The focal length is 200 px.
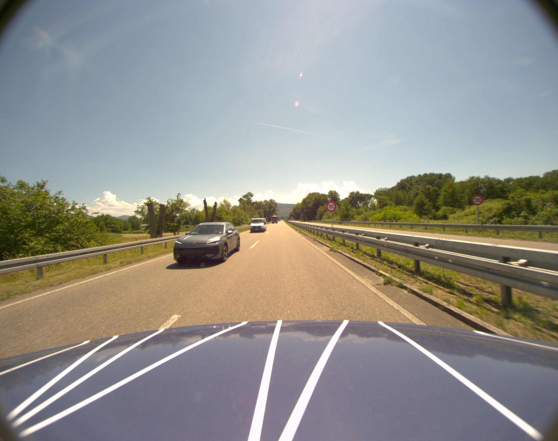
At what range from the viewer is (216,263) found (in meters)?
7.23

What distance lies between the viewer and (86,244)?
42.6ft

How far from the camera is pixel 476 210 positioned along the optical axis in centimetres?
3231

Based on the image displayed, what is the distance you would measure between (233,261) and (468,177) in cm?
10424

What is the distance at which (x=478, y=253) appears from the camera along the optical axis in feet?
26.2

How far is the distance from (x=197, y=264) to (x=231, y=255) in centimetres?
188

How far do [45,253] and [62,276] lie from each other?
4.41m

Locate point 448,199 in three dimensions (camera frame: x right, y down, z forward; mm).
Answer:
(66514, -9275, 77317)

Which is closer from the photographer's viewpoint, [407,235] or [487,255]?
[487,255]

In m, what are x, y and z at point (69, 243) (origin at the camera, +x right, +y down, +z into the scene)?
(-11.53, 1.13, 10.72)

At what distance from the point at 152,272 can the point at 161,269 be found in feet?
1.24

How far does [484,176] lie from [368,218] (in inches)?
2676

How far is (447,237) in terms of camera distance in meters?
13.5

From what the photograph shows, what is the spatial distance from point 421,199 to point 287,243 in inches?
3112

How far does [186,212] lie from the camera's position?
139ft

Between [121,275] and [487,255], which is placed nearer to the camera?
[121,275]

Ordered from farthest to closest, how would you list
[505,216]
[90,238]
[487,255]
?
1. [505,216]
2. [90,238]
3. [487,255]

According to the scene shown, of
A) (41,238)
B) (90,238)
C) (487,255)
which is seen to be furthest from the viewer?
(90,238)

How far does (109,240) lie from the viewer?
561 inches

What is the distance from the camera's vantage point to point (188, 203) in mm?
41180

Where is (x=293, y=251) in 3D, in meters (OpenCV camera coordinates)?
(0.69, 1.50, 10.11)

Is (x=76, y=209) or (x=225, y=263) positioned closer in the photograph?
(x=225, y=263)

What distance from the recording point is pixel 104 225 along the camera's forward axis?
13.8m
